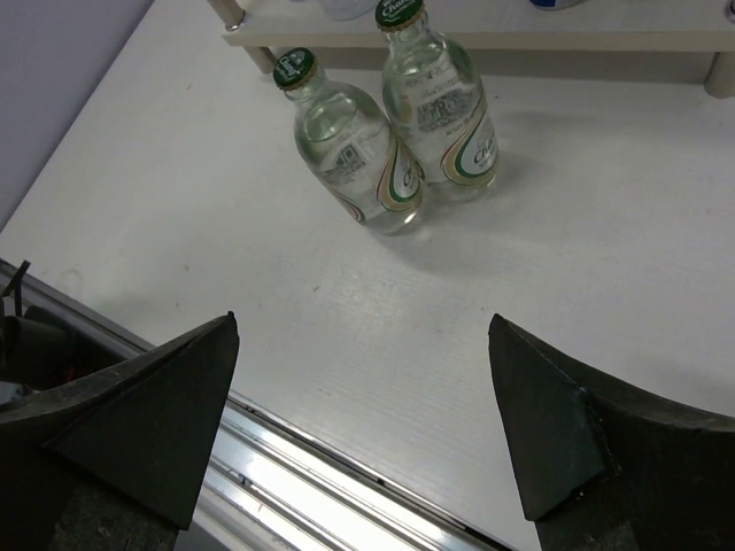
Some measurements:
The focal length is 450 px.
Operator: camera to the spot at (46,126) distance pls
Robot: About 26.4 inches.
Operator: Determine whether the spot at (284,424) is positioned at a distance of less than 6 inches from the camera.
Robot: Nope.
Operator: Could you check if the spot at (578,173) is closer to the camera than 7 inches?
Robot: Nope.
